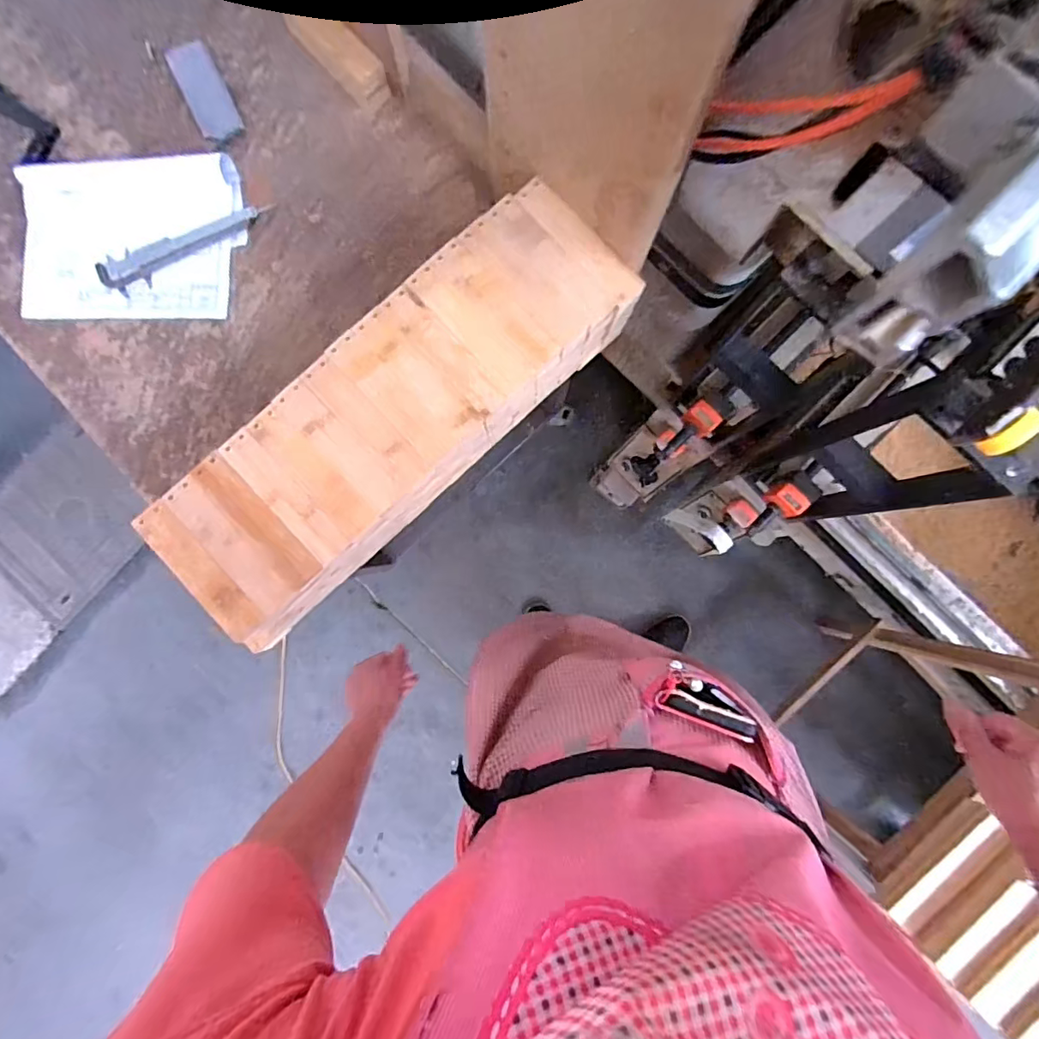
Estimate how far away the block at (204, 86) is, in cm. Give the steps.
Opposite edges: (182, 44), (229, 141)
True size ≈ 16.5 cm
Size in the image = √((229 − 182)² + (141 − 44)²) = 108 px
Focal length ≈ 510 px
Distance = focal length × true size ÷ size in the image = 510 × 16.5 ÷ 108 = 77.9 cm
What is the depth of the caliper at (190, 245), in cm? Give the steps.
Opposite edges: (96, 274), (272, 209)
True size ≈ 29.1 cm
Size in the image = √((272 − 96)² + (274 − 209)²) = 188 px
Distance = focal length × true size ÷ size in the image = 510 × 29.1 ÷ 188 = 78.9 cm
